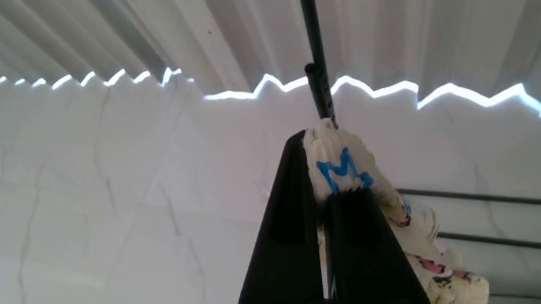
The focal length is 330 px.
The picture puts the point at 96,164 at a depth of 160 centimeters.
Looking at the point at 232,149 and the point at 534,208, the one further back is the point at 232,149.
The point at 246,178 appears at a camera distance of 136 centimeters.
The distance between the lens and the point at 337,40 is 119 centimeters.
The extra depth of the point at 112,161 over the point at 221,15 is 36 centimeters.
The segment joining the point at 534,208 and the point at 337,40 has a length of 86 centimeters.
